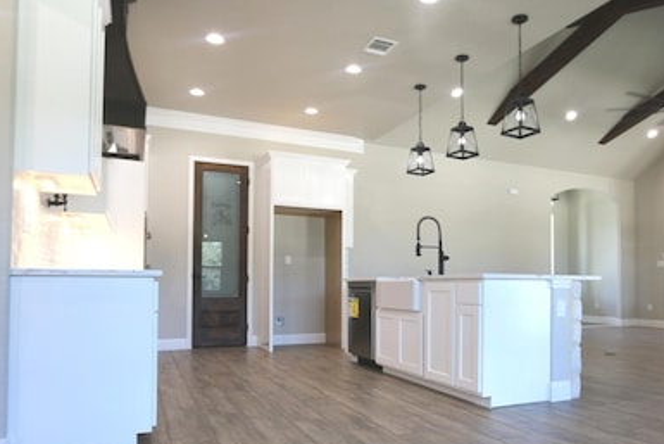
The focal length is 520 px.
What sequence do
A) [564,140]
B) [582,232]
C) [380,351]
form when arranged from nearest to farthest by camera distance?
[380,351] < [564,140] < [582,232]

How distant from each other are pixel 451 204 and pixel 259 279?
3.41 meters

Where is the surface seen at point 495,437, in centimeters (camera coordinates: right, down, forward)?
(88, 116, 260)

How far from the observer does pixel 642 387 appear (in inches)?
148

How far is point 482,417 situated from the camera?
302 cm

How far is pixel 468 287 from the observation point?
3.37 metres

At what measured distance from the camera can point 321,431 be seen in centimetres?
283

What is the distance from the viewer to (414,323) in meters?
4.08

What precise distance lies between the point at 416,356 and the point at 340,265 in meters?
2.75

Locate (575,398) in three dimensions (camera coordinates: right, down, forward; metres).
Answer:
(1.75, 1.26, 3.43)

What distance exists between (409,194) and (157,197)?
11.6ft

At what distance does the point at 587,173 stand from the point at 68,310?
9.32m

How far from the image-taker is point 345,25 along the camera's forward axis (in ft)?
14.4

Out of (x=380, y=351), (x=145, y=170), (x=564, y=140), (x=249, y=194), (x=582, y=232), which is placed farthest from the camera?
(x=582, y=232)

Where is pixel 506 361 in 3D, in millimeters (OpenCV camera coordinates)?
(1170, 935, 3267)

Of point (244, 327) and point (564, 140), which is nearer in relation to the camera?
point (244, 327)

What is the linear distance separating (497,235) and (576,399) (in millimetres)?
5351

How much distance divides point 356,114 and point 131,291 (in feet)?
14.3

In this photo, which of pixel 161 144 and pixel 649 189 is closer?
pixel 161 144

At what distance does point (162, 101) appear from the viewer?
6.31 m

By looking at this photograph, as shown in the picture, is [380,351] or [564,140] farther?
[564,140]

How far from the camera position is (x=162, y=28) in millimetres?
4595

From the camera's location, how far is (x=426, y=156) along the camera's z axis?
5.97m
